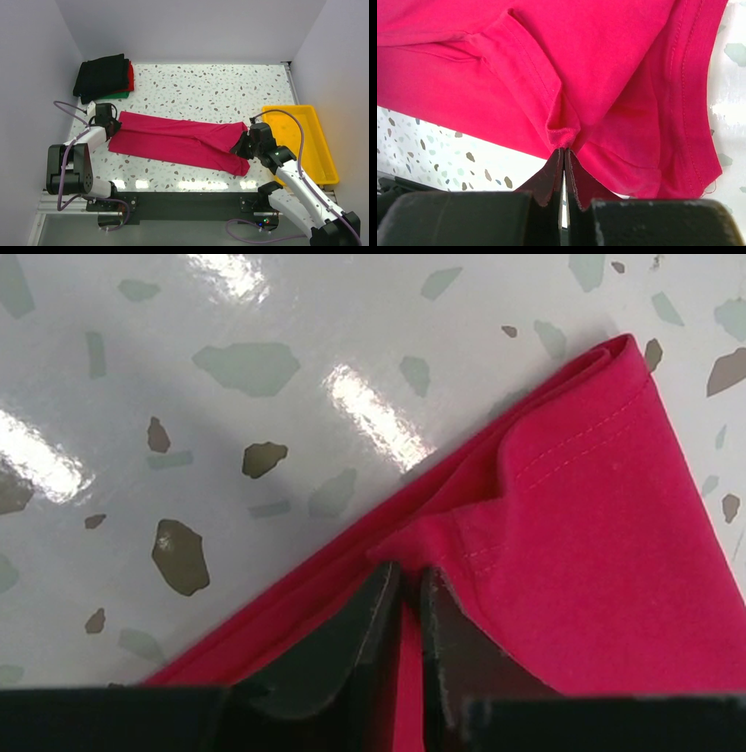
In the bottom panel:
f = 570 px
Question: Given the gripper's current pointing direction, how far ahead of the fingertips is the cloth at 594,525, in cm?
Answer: About 3 centimeters, forward only.

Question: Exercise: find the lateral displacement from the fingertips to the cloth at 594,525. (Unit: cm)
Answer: Maybe 6 centimeters right.

